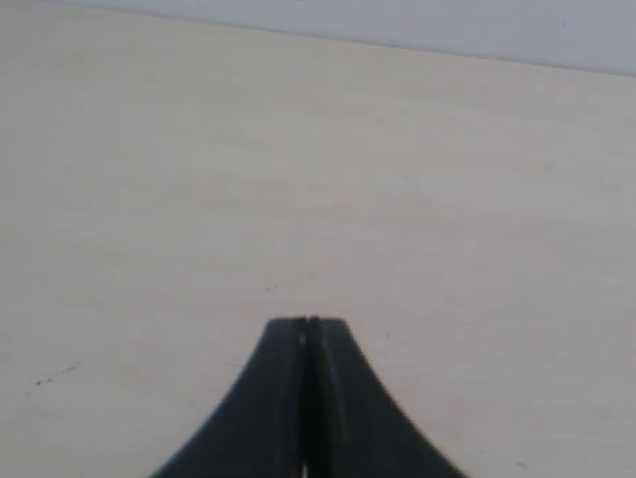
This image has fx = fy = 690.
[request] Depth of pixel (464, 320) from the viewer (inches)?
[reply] 14.7 inches
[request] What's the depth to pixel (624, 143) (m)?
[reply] 0.540 meters
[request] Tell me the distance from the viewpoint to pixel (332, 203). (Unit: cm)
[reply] 44.2 centimeters
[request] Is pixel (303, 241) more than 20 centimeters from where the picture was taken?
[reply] yes
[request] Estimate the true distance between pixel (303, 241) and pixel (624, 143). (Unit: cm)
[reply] 28.9 centimeters
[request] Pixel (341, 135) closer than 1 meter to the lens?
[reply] yes
